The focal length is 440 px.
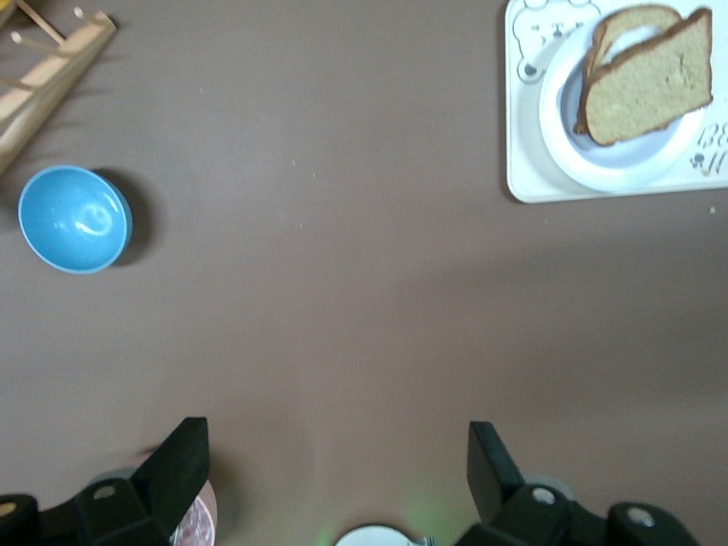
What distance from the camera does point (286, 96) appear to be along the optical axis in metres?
0.575

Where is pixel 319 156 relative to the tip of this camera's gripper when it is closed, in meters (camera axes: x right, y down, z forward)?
(-0.055, -0.226, 0.428)

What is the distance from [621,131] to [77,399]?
2.787ft

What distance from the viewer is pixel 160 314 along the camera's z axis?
2.082 ft

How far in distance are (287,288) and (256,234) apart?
86mm

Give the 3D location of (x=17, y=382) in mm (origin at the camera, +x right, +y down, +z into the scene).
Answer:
(-523, 156, 653)

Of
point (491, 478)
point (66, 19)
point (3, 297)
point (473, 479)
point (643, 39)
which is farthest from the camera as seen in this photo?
point (3, 297)

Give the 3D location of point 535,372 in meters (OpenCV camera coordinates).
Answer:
(0.253, 0.143, 0.665)

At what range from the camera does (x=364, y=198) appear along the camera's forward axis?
1.986 feet

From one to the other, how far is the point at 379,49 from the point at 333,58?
6.0 centimetres

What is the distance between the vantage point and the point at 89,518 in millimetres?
97

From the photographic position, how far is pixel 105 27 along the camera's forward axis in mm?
539

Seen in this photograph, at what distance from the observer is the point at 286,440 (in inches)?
26.90

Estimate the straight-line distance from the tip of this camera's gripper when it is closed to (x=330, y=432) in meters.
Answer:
0.549

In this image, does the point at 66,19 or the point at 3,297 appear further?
the point at 3,297

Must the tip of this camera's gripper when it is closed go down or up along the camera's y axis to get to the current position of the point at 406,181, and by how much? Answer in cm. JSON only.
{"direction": "up", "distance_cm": 19.4}

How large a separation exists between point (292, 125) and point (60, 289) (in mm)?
405

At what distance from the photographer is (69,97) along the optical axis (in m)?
0.569

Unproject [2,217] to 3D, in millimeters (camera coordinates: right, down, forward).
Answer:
(-501, -83, 601)

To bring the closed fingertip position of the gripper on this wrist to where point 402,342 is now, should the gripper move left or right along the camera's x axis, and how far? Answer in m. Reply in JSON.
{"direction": "right", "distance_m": 0.061}

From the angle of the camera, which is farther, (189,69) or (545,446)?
(545,446)

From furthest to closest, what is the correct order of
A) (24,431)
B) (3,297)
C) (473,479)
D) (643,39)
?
(24,431) > (3,297) > (643,39) > (473,479)

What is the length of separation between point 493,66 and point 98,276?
2.013ft

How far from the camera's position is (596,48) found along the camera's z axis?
0.529 metres

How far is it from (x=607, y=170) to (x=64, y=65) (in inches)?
28.03

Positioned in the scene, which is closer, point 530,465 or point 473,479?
point 473,479

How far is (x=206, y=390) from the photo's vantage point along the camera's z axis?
66.2 centimetres
